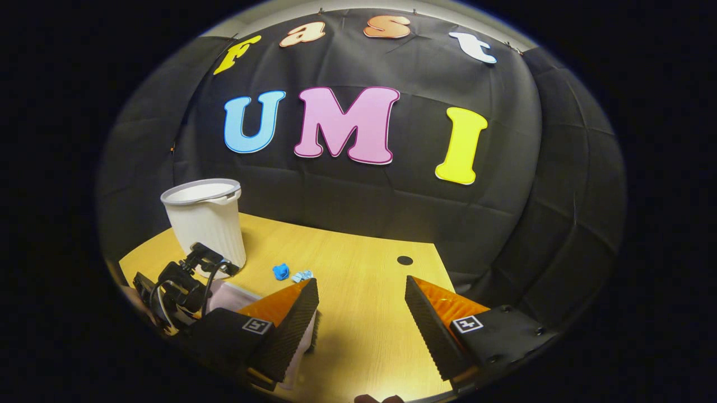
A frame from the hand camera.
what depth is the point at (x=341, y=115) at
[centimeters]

The depth is 44.6 cm.

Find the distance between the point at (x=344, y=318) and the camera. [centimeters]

I'd say 27.2 cm.

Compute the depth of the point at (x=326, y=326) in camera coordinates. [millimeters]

Depth: 246 mm.

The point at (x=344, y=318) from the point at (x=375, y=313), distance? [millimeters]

Straight line: 63 mm.

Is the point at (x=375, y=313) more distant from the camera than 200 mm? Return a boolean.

True

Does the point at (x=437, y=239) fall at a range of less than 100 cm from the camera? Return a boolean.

True

